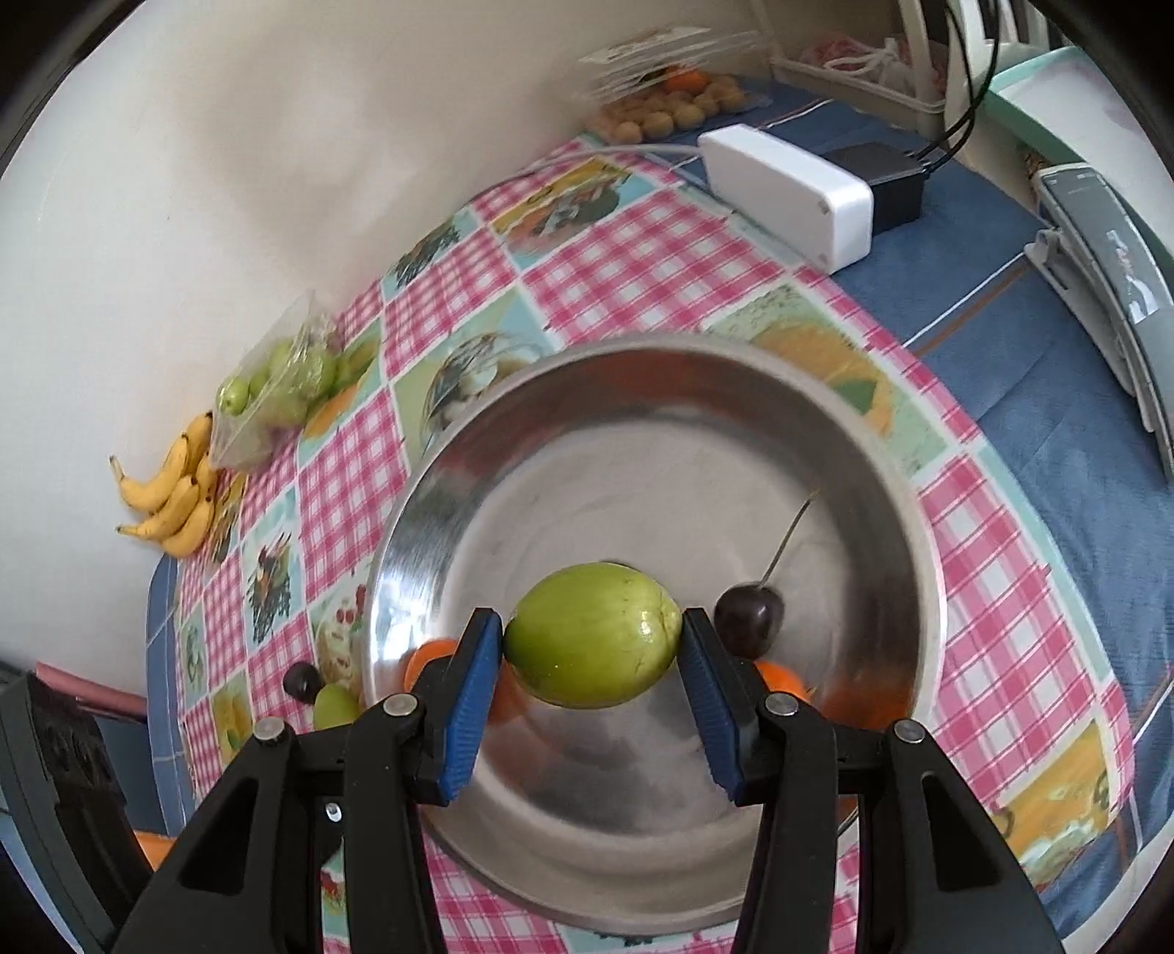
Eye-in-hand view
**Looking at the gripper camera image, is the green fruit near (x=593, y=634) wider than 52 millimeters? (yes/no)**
No

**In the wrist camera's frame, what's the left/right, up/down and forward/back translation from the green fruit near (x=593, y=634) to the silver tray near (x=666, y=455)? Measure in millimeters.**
right by 33, up by 52, forward by 87

